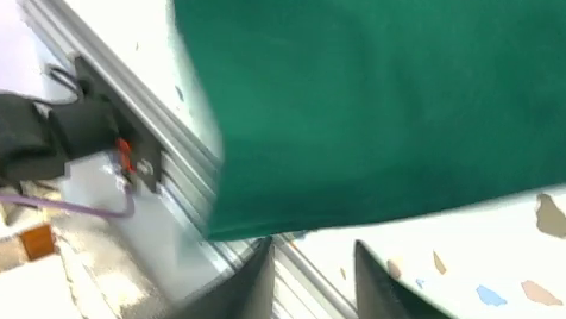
Q: Give the pixel coordinates of the rail. Not visible? Then just say "skip".
A: (165, 155)
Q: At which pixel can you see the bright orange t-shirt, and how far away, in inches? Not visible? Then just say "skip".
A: skip
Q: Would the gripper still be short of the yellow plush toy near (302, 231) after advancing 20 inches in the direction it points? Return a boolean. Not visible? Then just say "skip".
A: skip
